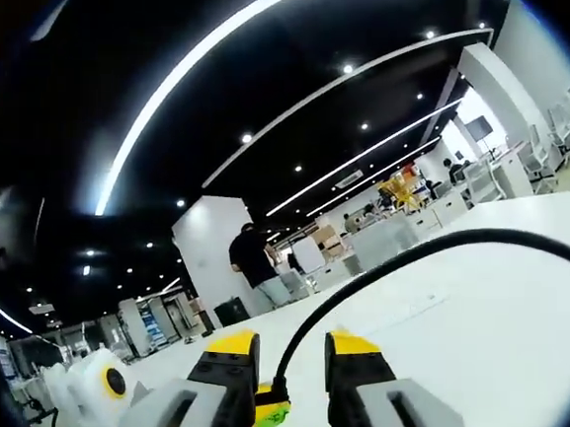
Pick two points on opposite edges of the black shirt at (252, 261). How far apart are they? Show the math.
True size ≈ 64.7 cm
Endpoints: (239, 235), (263, 281)
Apparent size = √((263 - 239)² + (281 - 235)²) = 52 px
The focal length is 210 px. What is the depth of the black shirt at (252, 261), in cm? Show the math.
Distance from the camera = focal length × true size / apparent size = 210 × 64.7 / 52 = 261.3 cm
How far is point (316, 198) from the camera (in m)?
5.240
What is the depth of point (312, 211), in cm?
524.5
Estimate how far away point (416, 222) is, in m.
1.923
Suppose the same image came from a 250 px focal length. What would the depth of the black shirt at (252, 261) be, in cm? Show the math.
Distance from the camera = focal length × true size / apparent size = 250 × 64.7 / 52 = 311.1 cm
